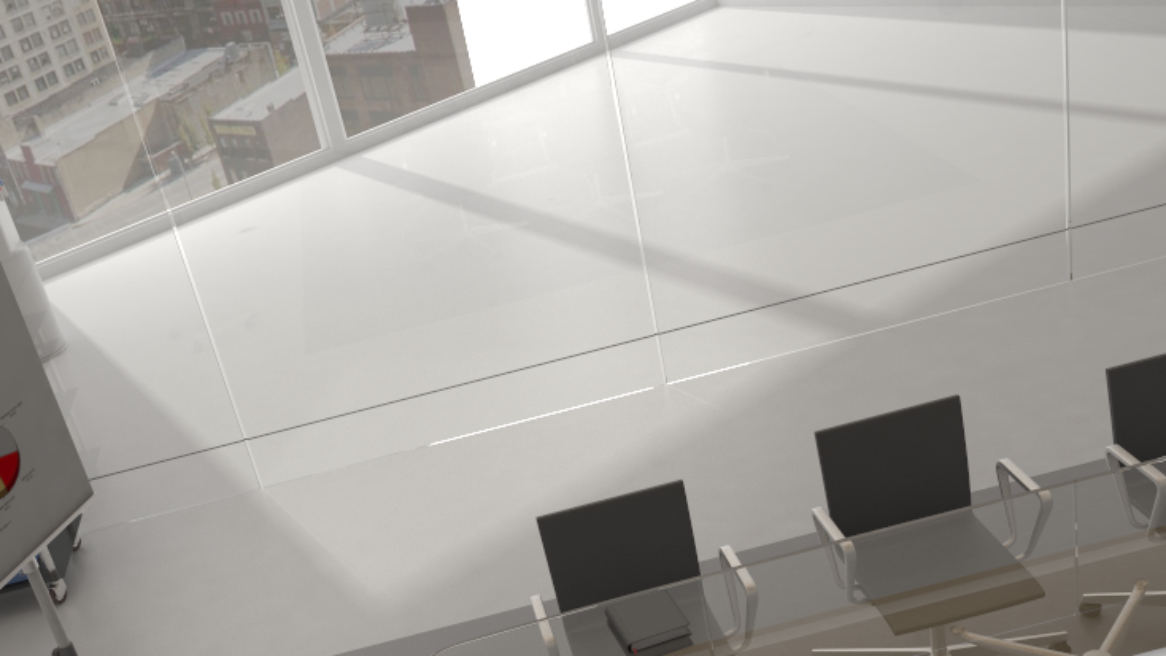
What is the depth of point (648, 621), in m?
3.446
